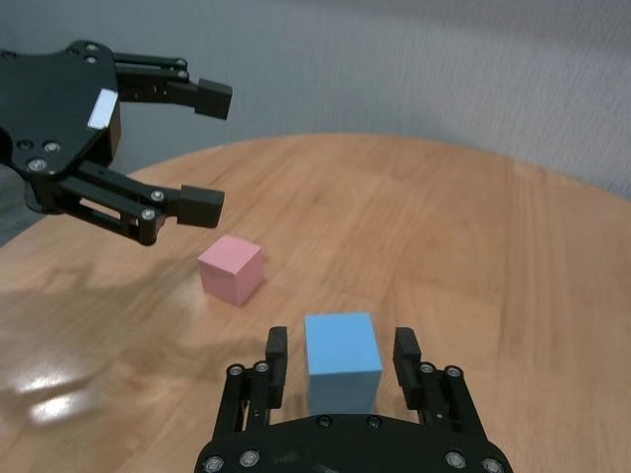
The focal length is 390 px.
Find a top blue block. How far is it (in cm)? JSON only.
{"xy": [341, 358], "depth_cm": 15.9}
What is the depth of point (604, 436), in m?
0.196
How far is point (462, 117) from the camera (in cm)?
45.1
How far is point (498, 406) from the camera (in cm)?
20.7
